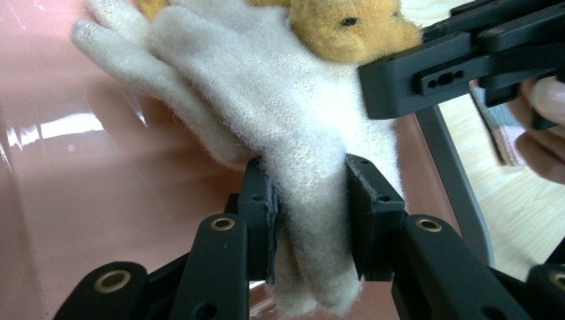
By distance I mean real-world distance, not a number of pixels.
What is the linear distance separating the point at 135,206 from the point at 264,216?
106 millimetres

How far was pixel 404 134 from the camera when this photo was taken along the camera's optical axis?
165 mm

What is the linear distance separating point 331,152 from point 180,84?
5.3cm

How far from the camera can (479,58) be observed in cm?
10.5

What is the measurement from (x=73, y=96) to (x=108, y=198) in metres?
0.055

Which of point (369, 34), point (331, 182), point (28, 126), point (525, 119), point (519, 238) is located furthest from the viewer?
point (519, 238)

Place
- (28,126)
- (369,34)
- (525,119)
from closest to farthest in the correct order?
1. (369,34)
2. (28,126)
3. (525,119)

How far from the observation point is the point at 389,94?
0.113 meters

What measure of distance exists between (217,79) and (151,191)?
3.70 inches

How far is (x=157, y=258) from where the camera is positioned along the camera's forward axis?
0.148 metres

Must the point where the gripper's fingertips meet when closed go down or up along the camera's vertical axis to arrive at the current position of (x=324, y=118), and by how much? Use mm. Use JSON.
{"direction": "up", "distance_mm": 22}

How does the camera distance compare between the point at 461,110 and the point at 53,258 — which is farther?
the point at 461,110

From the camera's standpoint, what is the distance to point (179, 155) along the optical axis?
6.58 inches

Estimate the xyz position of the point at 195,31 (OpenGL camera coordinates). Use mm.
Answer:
(-28, 42, -93)

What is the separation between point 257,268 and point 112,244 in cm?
10.1

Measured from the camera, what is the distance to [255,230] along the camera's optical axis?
73mm

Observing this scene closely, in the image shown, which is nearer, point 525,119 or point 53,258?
point 53,258

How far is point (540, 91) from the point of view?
0.376 ft

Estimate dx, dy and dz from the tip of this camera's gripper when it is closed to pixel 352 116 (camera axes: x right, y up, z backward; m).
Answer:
(0.019, 0.025, -0.006)

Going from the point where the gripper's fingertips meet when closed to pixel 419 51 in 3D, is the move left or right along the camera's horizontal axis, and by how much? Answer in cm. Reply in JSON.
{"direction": "right", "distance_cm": 4.1}

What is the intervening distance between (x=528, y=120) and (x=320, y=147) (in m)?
0.136

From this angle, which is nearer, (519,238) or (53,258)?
(53,258)

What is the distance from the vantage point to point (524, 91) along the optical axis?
5.58 inches

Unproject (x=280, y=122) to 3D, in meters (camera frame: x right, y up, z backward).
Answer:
(-0.001, 0.012, -0.091)

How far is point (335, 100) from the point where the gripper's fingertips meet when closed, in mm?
33

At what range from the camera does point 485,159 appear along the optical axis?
0.355 metres

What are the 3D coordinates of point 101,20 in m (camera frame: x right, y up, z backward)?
(-0.095, 0.073, -0.150)
